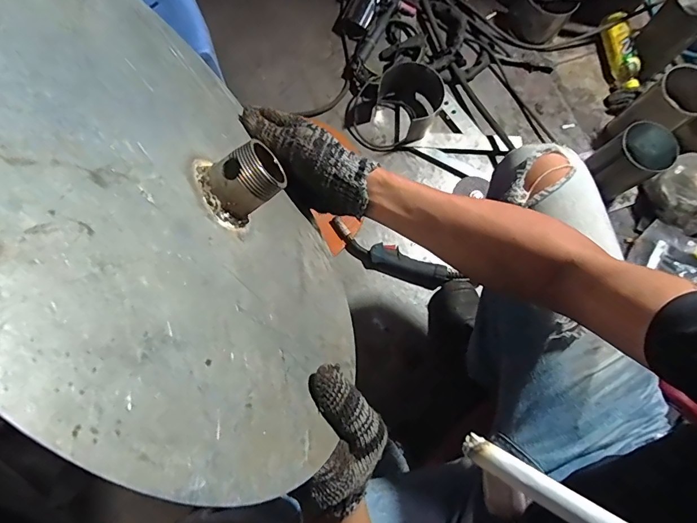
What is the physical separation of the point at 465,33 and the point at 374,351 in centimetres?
85.1

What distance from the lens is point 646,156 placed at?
889 mm

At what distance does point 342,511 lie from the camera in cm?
34.1

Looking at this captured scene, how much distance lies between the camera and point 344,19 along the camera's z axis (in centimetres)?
104.7

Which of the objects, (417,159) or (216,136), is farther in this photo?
(417,159)

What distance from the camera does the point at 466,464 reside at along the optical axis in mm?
549

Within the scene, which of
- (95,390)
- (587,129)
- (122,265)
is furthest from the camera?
(587,129)

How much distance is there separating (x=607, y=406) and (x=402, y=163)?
0.68 m

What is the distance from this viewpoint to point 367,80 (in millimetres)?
1005

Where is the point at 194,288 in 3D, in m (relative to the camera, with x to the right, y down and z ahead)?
(-0.087, 0.015, 0.227)

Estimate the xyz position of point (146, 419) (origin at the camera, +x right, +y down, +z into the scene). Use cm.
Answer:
(-8.3, 6.5, 16.7)

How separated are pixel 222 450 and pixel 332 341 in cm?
17.9

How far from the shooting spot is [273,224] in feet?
1.18

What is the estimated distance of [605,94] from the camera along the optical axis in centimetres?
105.6

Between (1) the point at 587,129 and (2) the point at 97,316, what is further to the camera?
(1) the point at 587,129

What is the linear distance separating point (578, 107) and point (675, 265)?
17.86 inches

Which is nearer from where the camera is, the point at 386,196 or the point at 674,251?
the point at 386,196

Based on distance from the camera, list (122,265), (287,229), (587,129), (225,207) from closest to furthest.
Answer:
(122,265) → (225,207) → (287,229) → (587,129)

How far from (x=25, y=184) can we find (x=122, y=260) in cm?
4.8

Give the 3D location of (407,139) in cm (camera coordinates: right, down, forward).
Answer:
(14.8, -30.3, 100.4)

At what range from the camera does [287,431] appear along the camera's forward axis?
0.25 metres

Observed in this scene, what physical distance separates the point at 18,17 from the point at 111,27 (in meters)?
0.08

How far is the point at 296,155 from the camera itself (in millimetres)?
417
